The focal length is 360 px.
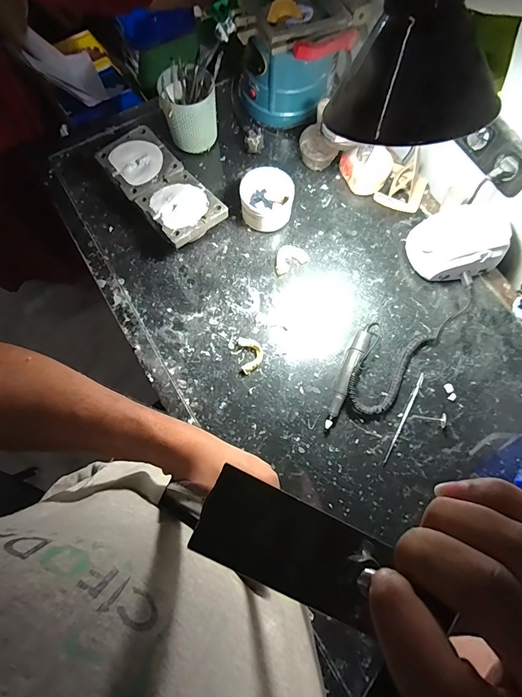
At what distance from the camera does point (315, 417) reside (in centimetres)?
57.8

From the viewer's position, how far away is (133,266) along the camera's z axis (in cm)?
64.5

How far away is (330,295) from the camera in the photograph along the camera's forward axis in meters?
0.643

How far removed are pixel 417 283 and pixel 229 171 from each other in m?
0.416

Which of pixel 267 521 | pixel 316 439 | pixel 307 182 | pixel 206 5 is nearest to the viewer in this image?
pixel 267 521

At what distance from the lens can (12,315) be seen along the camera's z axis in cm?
132.3

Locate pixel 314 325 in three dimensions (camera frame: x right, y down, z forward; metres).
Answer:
(0.092, -0.040, 0.626)

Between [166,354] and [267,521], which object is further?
[166,354]

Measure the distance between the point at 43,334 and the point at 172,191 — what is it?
1037mm

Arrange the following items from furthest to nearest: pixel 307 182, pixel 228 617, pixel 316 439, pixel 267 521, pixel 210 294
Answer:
pixel 307 182
pixel 210 294
pixel 316 439
pixel 228 617
pixel 267 521

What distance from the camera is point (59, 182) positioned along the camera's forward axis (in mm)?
695

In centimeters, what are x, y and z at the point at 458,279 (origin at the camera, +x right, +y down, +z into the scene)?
(34.3, -12.1, 63.1)

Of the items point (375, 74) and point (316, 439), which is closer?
point (375, 74)

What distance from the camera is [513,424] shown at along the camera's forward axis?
1.913ft

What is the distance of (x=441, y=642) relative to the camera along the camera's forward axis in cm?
11.0

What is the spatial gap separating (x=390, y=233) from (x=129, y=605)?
2.219 ft

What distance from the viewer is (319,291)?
2.114 feet

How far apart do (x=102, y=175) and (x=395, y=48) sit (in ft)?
1.839

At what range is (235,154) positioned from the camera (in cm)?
71.4

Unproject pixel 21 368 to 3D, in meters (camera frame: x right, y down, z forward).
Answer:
(-0.194, 0.016, 0.294)

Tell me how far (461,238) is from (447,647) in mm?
625

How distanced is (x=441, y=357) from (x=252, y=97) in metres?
0.596

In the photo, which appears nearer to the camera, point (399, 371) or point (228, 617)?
point (228, 617)
